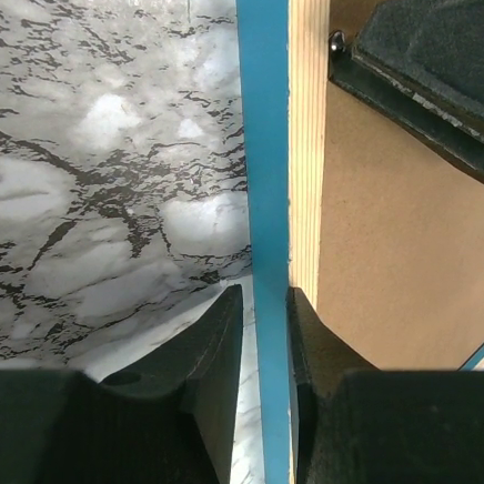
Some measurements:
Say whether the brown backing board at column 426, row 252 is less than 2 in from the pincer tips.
No

